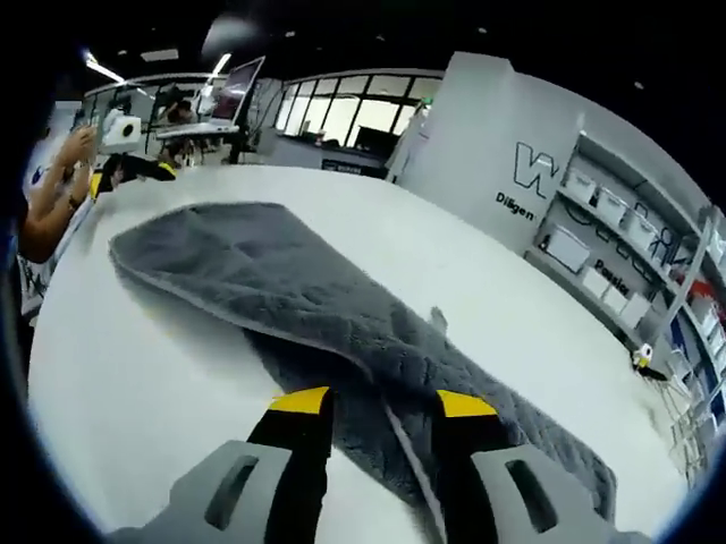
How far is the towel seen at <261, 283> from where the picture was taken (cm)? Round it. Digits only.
22
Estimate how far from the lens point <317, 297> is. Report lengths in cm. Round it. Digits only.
23
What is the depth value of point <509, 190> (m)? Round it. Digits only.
2.13
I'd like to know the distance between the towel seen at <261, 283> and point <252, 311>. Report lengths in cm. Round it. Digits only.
10
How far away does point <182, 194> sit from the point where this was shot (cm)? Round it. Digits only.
34
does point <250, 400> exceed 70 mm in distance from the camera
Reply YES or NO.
YES
